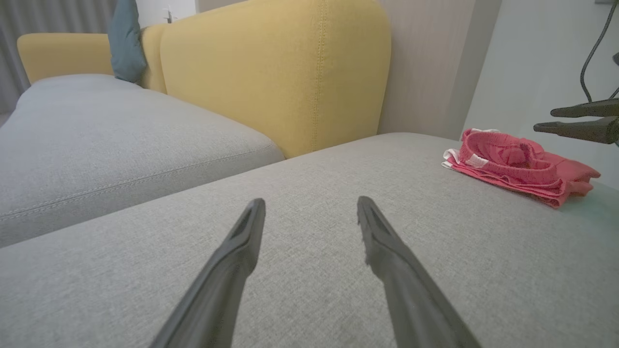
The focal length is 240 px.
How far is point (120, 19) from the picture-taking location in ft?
4.161

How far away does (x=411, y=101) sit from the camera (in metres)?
0.675

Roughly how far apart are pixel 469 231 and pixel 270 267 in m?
0.179

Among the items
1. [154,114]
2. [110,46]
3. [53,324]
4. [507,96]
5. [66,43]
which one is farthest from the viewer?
[66,43]

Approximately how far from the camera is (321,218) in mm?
216

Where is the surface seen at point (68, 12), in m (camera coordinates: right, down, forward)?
(-2.480, -1.769, 2.230)

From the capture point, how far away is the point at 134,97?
2.850 ft

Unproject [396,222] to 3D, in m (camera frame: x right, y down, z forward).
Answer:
(0.078, 0.035, 0.214)

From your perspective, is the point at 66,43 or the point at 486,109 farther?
the point at 66,43

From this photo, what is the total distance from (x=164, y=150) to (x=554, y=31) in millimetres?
1006

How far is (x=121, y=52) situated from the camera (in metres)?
1.319

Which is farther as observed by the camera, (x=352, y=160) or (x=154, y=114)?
(x=154, y=114)

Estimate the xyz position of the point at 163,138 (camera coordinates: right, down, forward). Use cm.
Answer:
(-29.2, -9.2, 46.6)

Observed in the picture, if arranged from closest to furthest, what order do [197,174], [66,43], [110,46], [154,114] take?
[197,174], [154,114], [110,46], [66,43]

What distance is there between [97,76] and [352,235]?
87.64 inches

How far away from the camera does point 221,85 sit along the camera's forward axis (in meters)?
0.781

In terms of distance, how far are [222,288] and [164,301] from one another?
10.5 cm

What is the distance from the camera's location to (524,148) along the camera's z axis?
1.001 feet

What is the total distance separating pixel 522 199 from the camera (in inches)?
10.87

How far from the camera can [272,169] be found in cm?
32.8

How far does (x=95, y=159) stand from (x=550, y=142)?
1.087 metres

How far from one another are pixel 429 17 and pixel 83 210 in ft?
2.706

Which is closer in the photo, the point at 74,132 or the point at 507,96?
the point at 74,132
